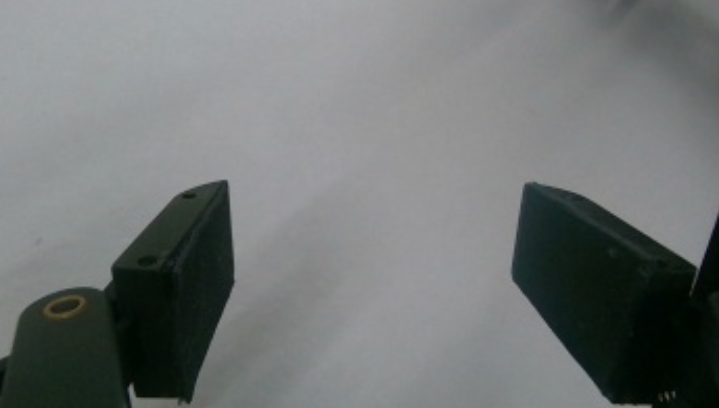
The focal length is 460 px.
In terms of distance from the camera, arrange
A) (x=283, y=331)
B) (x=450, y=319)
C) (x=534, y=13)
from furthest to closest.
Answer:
(x=534, y=13), (x=450, y=319), (x=283, y=331)

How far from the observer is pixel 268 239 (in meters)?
0.157

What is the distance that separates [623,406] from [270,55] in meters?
0.197

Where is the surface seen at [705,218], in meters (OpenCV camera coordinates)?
(0.174, 0.007, 0.239)

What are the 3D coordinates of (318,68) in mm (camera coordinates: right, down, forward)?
(-19, -61, 205)

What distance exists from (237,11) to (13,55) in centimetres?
9.2

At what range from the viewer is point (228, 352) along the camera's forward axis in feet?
0.443

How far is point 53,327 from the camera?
60 millimetres

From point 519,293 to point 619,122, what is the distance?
136 mm

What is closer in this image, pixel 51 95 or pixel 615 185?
pixel 51 95

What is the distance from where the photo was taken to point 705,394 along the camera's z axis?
0.067 meters

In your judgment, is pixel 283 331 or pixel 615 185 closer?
pixel 283 331

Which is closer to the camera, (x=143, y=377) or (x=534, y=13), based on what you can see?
(x=143, y=377)

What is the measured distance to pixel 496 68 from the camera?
0.245 m

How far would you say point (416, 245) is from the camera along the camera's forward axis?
0.176 metres

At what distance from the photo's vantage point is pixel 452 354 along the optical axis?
159mm

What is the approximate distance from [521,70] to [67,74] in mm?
217

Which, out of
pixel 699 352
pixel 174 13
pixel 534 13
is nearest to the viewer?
pixel 699 352

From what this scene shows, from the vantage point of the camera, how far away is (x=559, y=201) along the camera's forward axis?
0.309ft

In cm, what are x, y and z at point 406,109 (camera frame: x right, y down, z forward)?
(2.1, -4.3, 21.0)

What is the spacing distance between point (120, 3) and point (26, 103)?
2.50 inches

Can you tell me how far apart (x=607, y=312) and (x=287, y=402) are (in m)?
0.093

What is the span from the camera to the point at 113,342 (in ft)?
0.190
